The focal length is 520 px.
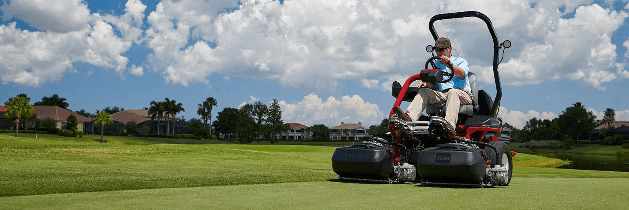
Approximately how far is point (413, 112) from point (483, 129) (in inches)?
49.7

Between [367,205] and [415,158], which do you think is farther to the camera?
[415,158]

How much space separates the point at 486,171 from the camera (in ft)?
25.8

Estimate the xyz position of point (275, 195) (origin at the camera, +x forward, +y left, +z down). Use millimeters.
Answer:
(6148, 467, 1081)

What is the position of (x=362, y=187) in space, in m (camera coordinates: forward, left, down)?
(7.43, -0.68, 1.19)

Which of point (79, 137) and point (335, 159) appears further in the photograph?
point (79, 137)

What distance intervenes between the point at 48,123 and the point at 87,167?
7490 cm

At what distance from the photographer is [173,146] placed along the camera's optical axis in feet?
103

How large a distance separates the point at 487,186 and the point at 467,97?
162 cm

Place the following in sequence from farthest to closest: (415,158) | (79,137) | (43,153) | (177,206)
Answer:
(79,137)
(43,153)
(415,158)
(177,206)

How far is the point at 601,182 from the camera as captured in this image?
11.0 m

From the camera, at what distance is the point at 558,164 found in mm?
45688

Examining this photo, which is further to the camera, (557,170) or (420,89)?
(557,170)

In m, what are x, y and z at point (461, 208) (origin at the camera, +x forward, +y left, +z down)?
(5.18, -1.48, 1.03)

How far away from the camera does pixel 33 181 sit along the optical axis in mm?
7906

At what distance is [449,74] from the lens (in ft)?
28.7

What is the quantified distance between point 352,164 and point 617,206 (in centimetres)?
389

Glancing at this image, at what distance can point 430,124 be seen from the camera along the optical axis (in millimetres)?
8047

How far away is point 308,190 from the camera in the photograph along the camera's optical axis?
698cm

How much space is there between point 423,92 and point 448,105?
589 millimetres

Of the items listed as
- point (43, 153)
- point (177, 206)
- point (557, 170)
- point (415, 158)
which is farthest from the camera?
point (557, 170)

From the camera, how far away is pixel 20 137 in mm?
61312

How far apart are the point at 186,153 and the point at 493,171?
16510mm
